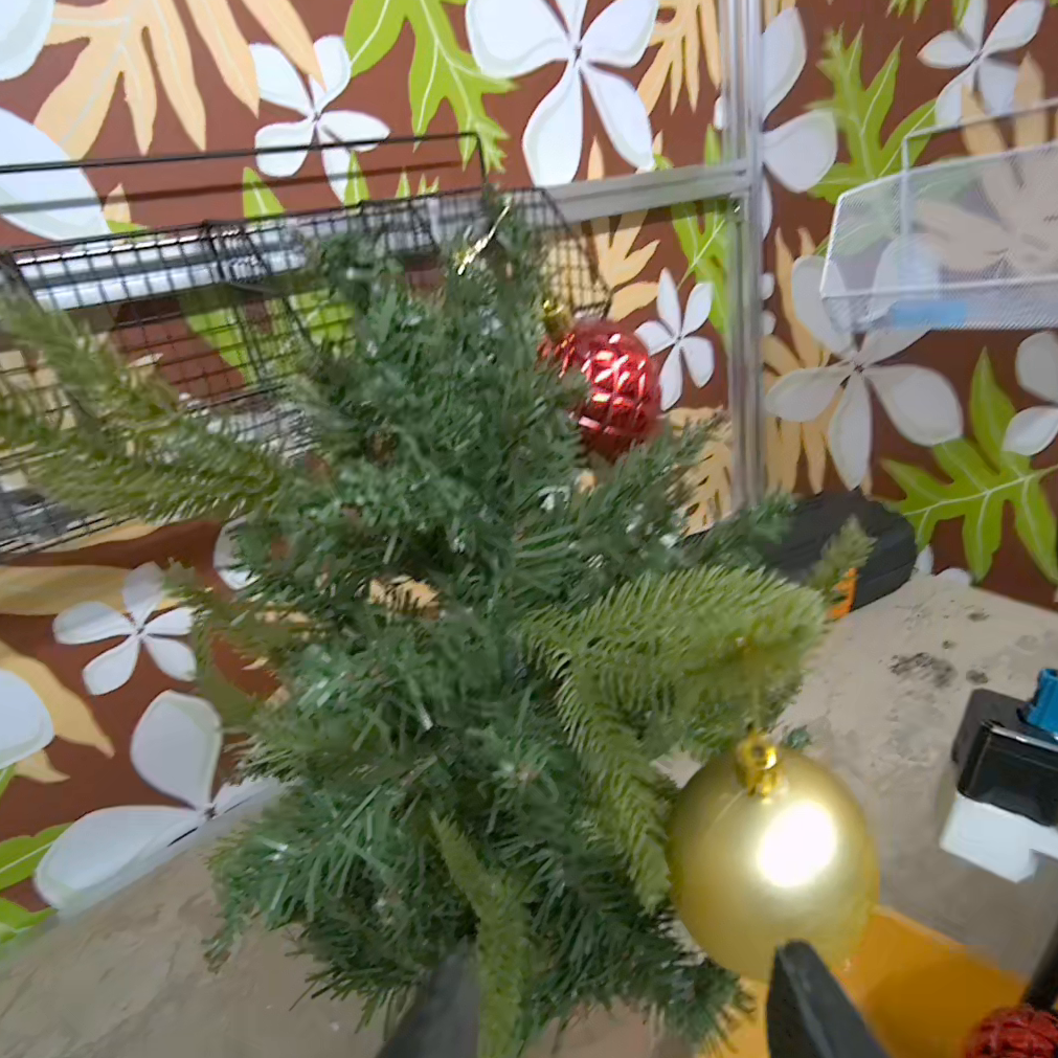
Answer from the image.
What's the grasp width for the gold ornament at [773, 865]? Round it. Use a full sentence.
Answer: The width of the gold ornament at [773, 865] is 2 inches.
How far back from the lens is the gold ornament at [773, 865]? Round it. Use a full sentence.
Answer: The gold ornament at [773, 865] is at a depth of 7 inches.
